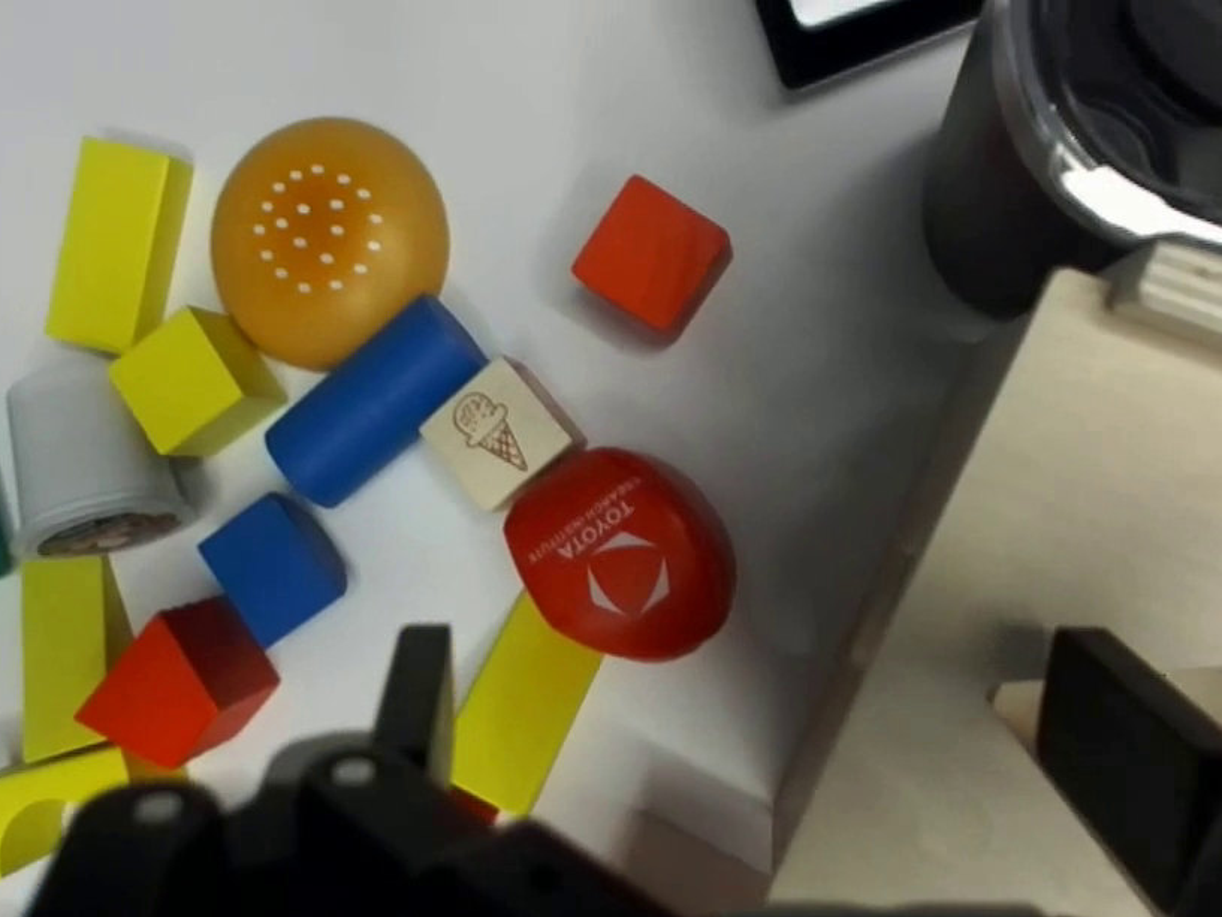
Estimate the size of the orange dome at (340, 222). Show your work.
True size ≈ 6.8 cm
Edge pixels: (224, 305), (422, 164)
Apparent size = √((422 - 224)² + (305 - 164)²) = 243 px
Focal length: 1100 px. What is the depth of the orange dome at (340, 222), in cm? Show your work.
Depth = focal length · true size / apparent size = 1100 · 6.8 / 243 = 30.8 cm
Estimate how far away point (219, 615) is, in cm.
31.6
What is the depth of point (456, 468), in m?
0.281
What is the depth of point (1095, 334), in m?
0.157
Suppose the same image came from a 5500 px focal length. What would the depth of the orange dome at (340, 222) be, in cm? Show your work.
Depth = focal length · true size / apparent size = 5500 · 6.8 / 243 = 153.9 cm
